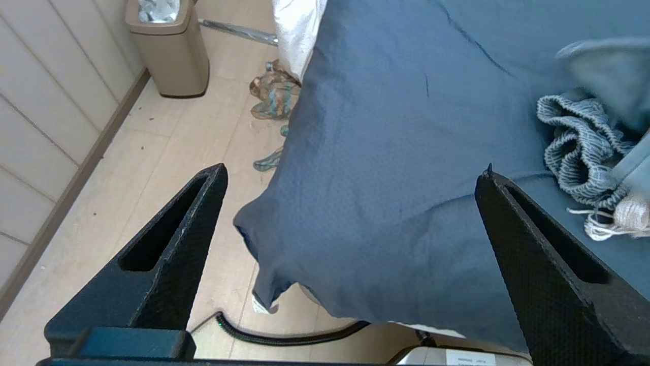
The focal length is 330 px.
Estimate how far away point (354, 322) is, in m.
0.926
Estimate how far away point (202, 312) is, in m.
0.902
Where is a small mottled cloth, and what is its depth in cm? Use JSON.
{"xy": [587, 148], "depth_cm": 39.0}
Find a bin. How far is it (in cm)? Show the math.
Position in the image: (170, 43)
Edge pixels: (140, 54), (202, 38)
Size in the image = √((202 - 140)² + (54 - 38)²) = 64 px
Real size ≈ 19.9 cm
Distance from the camera = focal length · real size / size in the image = 330 · 19.9 / 64 = 102.6 cm
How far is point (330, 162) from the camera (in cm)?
39.5
